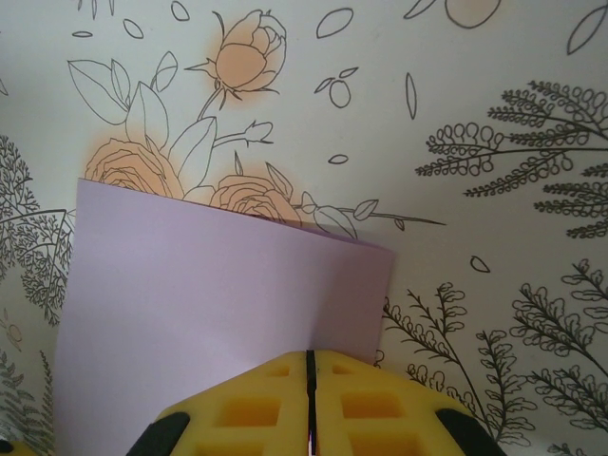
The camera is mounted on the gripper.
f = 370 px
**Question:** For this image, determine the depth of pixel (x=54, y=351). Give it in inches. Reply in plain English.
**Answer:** I'd say 5.5 inches.

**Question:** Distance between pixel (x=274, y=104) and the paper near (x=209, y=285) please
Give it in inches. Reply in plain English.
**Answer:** Around 2.0 inches, point to point.

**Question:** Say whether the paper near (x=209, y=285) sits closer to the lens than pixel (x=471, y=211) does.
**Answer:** No.

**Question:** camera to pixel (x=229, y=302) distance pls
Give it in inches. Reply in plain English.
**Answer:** Approximately 4.0 inches.

